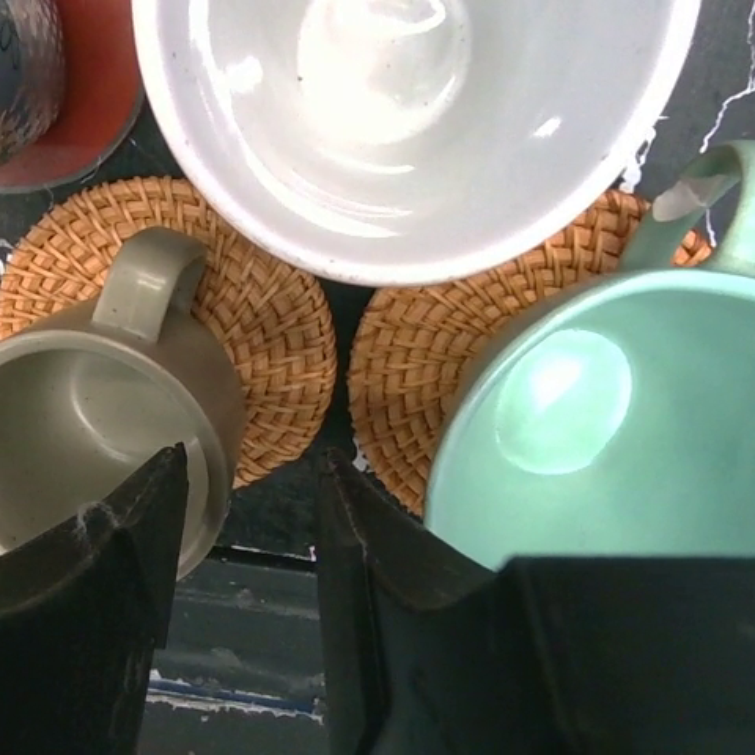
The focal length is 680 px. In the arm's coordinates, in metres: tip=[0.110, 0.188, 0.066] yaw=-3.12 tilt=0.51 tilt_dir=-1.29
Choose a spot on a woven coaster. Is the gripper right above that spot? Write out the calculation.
Woven coaster: at (263, 310)
Where the gripper would land: (245, 465)
Error right in the image: about -0.004 m
Error up in the image: about 0.021 m
Image right, in the arm's axes = (cos(yaw), sin(yaw)) = (cos(-3.12), sin(-3.12)) = (-1.000, -0.022)
Image up, in the arm's axes = (-sin(yaw), cos(yaw)) = (0.022, -1.000)
Move = error right * image right + error up * image up = -0.004 * (-1.000, -0.022) + 0.021 * (0.022, -1.000) = (0.004, -0.021) m
Goal = tip + move = (0.110, 0.188) + (0.004, -0.021) = (0.114, 0.167) m
Length of the move = sqrt(0.004^2 + (-0.021)^2) = 0.021 m
Lined up (within 0.02 m)? 0.021 >= 0.02, so no
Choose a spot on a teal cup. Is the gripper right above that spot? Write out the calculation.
Teal cup: at (675, 428)
Where the gripper would land: (245, 465)
Error right in the image: about 0.103 m
Error up in the image: about -0.002 m
Image right, in the arm's axes = (cos(yaw), sin(yaw)) = (cos(-3.12), sin(-3.12)) = (-1.000, -0.022)
Image up, in the arm's axes = (-sin(yaw), cos(yaw)) = (0.022, -1.000)
Move = error right * image right + error up * image up = 0.103 * (-1.000, -0.022) + (-0.002) * (0.022, -1.000) = (-0.103, 0.000) m
Goal = tip + move = (0.110, 0.188) + (-0.103, 0.000) = (0.007, 0.188) m
Length of the move = sqrt((-0.103)^2 + 0.000^2) = 0.103 m
Lined up (within 0.02 m)? 0.103 >= 0.02, so no
